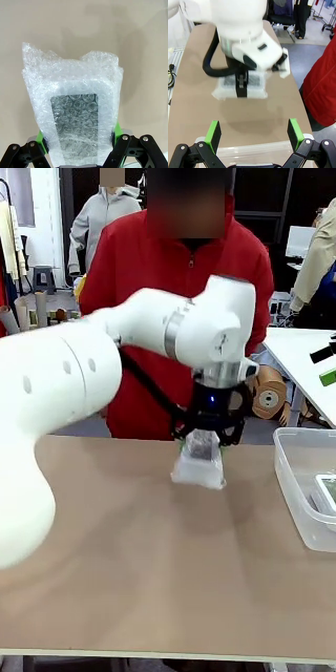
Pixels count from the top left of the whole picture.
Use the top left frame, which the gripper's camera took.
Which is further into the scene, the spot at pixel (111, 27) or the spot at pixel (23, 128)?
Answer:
spot at pixel (23, 128)
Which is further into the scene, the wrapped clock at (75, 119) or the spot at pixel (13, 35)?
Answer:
spot at pixel (13, 35)
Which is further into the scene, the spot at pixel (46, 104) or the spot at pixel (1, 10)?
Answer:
spot at pixel (1, 10)
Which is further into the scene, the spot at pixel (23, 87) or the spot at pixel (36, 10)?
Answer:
spot at pixel (23, 87)
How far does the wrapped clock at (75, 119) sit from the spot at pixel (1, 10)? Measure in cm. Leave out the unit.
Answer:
28.3
